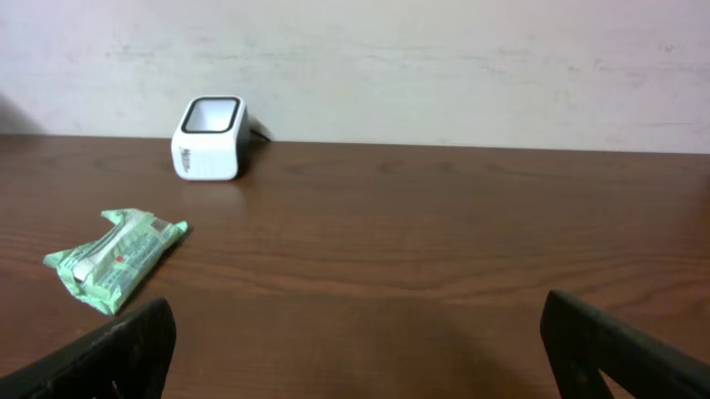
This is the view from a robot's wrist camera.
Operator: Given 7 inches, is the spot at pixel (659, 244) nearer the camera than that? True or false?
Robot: False
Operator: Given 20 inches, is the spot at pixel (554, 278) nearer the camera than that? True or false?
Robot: True
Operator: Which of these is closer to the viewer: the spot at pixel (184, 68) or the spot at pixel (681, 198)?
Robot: The spot at pixel (681, 198)
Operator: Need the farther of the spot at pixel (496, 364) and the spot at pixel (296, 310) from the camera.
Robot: The spot at pixel (296, 310)
